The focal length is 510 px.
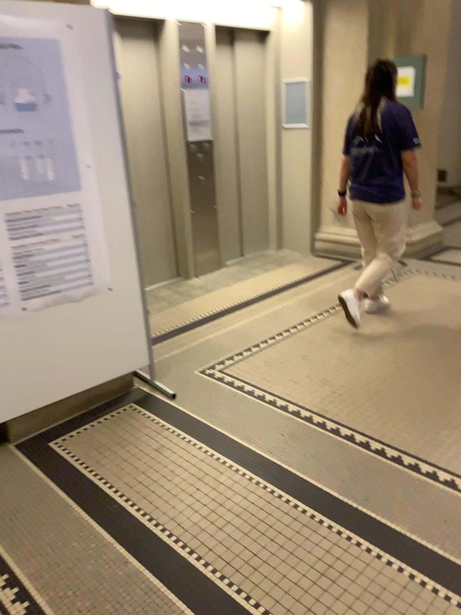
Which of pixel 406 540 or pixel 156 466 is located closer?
pixel 406 540

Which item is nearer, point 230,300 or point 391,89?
point 391,89

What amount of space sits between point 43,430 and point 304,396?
138cm

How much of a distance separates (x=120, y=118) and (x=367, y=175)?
1654 millimetres

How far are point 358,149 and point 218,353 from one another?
5.29 ft

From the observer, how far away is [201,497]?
2090 millimetres

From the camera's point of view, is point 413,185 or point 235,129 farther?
point 235,129

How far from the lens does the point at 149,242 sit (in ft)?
15.5

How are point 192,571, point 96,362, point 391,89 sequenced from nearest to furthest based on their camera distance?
point 192,571 < point 96,362 < point 391,89

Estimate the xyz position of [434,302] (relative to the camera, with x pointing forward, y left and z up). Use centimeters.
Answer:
(402, -161, -2)

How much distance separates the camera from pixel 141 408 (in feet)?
9.07

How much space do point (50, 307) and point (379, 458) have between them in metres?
1.68

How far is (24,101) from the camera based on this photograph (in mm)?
2176

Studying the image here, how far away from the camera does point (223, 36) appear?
4.57 m

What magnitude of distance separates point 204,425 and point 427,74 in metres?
3.46

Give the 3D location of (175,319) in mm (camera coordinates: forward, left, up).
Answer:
(3984, 422, -146)

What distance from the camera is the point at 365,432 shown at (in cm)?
246

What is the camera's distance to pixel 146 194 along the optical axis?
4.58 metres

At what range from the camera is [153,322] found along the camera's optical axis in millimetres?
3939

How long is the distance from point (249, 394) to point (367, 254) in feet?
4.98

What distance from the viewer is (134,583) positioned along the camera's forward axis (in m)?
1.71

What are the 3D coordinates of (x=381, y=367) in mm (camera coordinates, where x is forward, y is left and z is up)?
(3059, -909, -399)

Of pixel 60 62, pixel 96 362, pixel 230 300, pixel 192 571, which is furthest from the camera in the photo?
pixel 230 300
